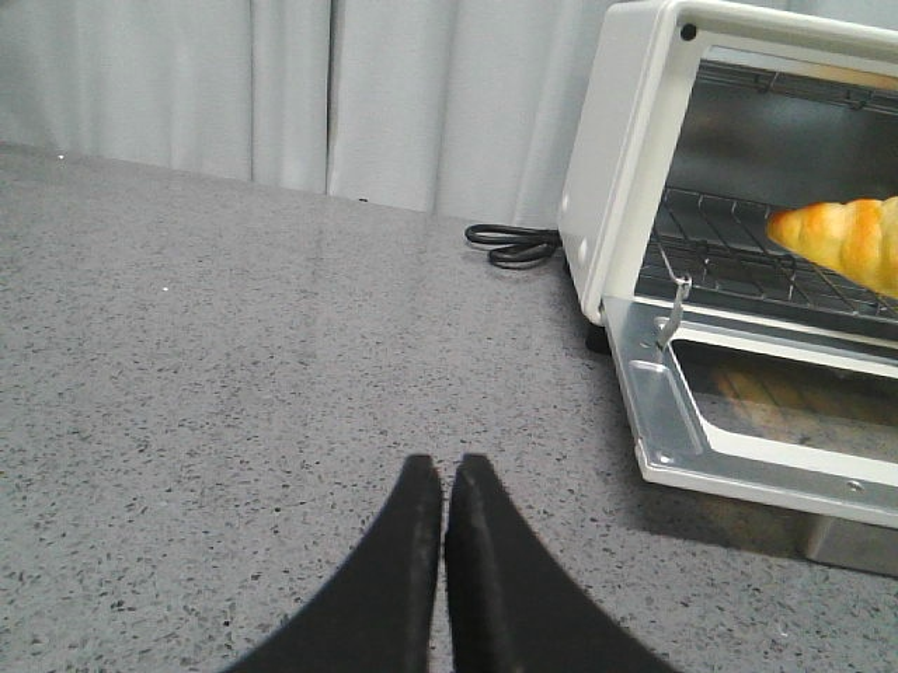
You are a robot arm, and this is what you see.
Operator: Determine if the end effector, advanced 13 centimetres along its pointing direction, would still be short of the bread at <849, 239>. Write 1 for yes and 0 for no.
Robot: 1
Operator: How far must the arm move sideways so the gripper is aligned with the bread at <849, 239>? Use a full sentence.
Robot: Laterally, the bread at <849, 239> lies away from the gripper tips by 21.8 centimetres to the right.
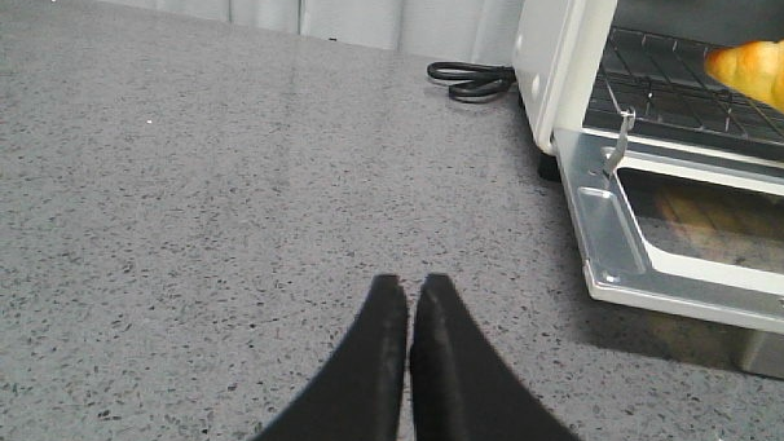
Operator: Determine if the end effector, advanced 50 centimetres along its pointing direction, would still be short of the bread. Write 1 for yes and 0 for no.
Robot: 0
Operator: How far must the arm move sideways so the gripper is aligned with the bread? Use a full sentence.
Robot: Laterally, the bread lies away from the gripper tips by 21.8 centimetres to the right.
